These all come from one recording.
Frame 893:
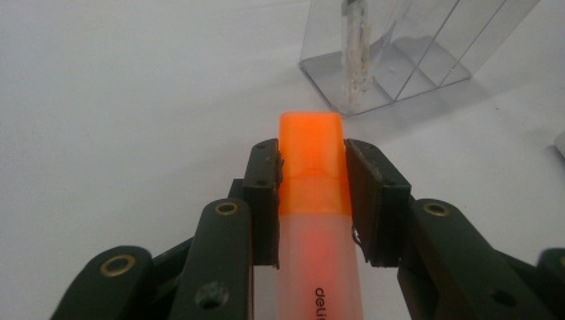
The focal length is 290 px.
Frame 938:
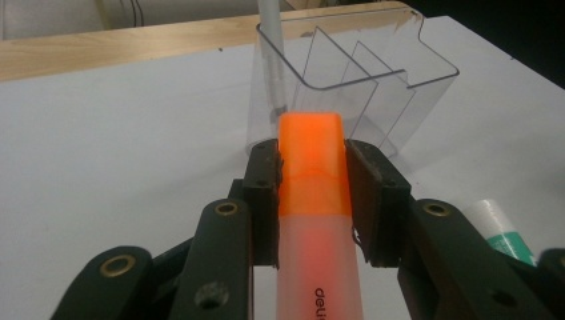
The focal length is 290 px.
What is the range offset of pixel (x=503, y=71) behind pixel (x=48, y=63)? About 10.4 cm.
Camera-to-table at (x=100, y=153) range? Roughly 21.0 cm from the viewpoint.
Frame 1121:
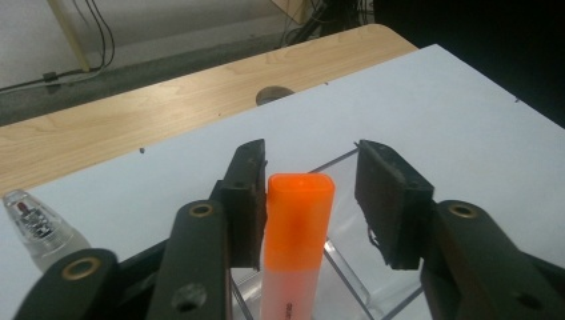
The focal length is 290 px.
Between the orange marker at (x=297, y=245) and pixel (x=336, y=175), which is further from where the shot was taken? Probably pixel (x=336, y=175).
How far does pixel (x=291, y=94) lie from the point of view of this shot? Roughly 30.6 cm.
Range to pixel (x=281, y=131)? Pixel (x=281, y=131) sits about 27.5 cm away.
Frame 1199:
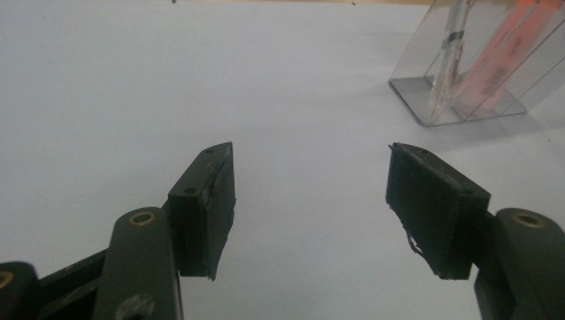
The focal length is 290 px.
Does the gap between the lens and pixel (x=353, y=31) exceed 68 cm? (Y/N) N
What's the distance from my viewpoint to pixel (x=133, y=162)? Around 16.6 cm.
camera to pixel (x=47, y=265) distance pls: Estimated at 12.7 cm.
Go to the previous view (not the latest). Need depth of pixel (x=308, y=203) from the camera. Around 8.8 cm.
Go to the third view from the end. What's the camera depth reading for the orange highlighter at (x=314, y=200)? Around 8.1 cm.
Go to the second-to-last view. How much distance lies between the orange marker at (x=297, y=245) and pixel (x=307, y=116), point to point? About 20.7 cm, straight-line.
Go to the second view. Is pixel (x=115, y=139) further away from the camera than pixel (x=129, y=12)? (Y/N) N
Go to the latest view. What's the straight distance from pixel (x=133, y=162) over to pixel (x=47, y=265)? ~6.3 cm
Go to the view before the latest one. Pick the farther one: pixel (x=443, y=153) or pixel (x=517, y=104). My answer is pixel (x=517, y=104).
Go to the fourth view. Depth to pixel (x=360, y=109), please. 22.8 cm or so.
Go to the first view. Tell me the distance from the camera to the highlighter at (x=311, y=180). Somewhere near 8.4 cm.
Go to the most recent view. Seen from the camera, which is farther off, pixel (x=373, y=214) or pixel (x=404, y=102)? Pixel (x=404, y=102) is further.
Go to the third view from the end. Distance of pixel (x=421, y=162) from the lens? The depth is 25.7 cm.
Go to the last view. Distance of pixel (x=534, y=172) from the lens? Close to 21.9 cm.
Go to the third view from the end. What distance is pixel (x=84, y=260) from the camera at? About 16.4 cm from the camera.
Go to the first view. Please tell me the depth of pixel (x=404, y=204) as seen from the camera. Roughly 7.3 cm.
